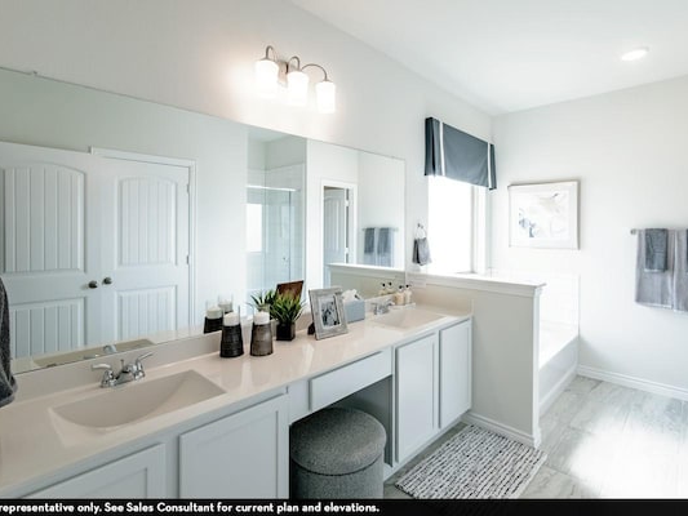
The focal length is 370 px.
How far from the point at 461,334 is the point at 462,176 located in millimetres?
1589

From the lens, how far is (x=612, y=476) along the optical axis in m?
2.06

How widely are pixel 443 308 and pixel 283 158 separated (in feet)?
5.24

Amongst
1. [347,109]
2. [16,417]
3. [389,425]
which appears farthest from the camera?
[347,109]

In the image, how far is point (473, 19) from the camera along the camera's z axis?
2.17 m

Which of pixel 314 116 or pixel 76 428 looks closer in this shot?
pixel 76 428

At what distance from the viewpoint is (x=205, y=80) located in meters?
1.68

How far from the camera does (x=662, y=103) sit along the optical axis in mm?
3035

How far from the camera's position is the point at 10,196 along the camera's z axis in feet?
3.99

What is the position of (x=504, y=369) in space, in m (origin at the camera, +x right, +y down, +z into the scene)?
(1.08, 0.76, 2.49)

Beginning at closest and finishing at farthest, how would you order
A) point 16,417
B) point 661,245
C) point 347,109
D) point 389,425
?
1. point 16,417
2. point 389,425
3. point 347,109
4. point 661,245

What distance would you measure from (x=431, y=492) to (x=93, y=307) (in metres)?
1.82

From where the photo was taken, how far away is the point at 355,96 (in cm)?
240

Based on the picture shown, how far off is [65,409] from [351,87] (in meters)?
2.19

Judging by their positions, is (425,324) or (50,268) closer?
(50,268)

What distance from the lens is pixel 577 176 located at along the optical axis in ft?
11.4

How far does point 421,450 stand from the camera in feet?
7.49

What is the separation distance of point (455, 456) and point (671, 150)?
117 inches

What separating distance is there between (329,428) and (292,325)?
1.75ft

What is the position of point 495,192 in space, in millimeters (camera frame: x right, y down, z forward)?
(1641, -708, 4003)

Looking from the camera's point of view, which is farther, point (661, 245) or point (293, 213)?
point (661, 245)

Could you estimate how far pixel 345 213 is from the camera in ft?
8.09

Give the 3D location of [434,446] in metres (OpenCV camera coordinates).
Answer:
(0.58, 1.21, 2.35)
